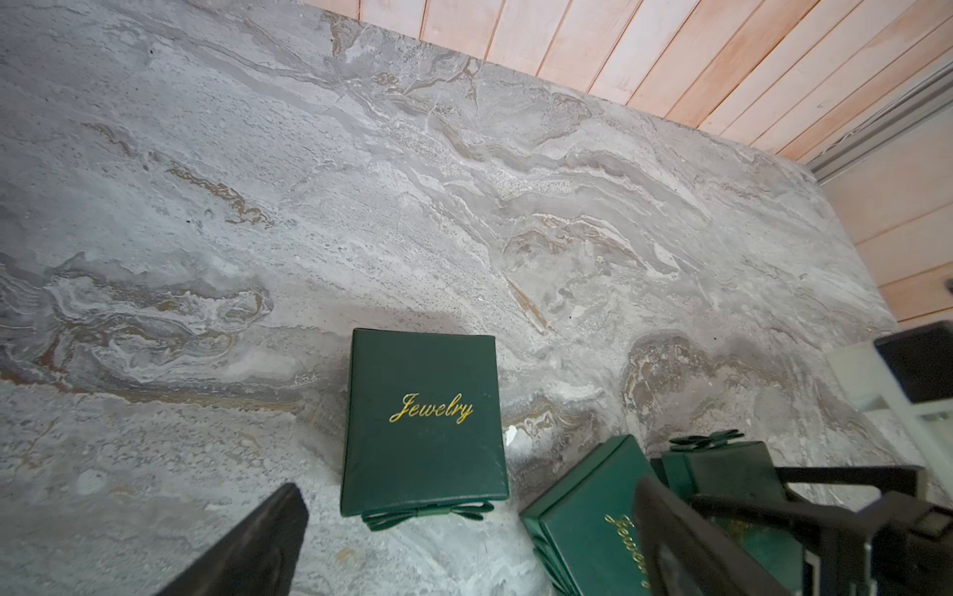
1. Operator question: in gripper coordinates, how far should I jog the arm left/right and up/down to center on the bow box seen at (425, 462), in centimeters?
2.1 cm to the left / 5.2 cm down.
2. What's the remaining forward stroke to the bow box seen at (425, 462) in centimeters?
Approx. 5.2 cm.
